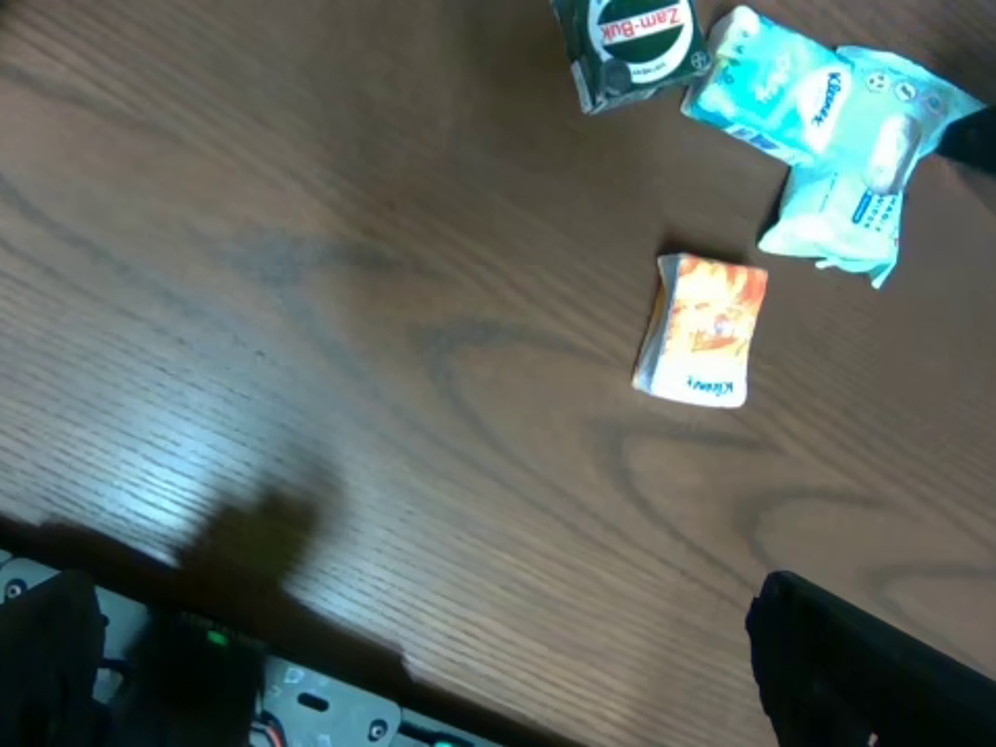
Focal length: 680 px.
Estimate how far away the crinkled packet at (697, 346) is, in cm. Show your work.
Actual span ≈ 7.1 cm
Opposite edges: (686, 401), (714, 262)
Apparent span = √((714 - 686)² + (401 - 262)²) = 142 px
Distance = focal length × actual span / apparent span = 680 × 7.1 / 142 = 34.0 cm
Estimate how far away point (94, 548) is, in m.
0.327
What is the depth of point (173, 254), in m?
0.324
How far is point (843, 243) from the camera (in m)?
0.356
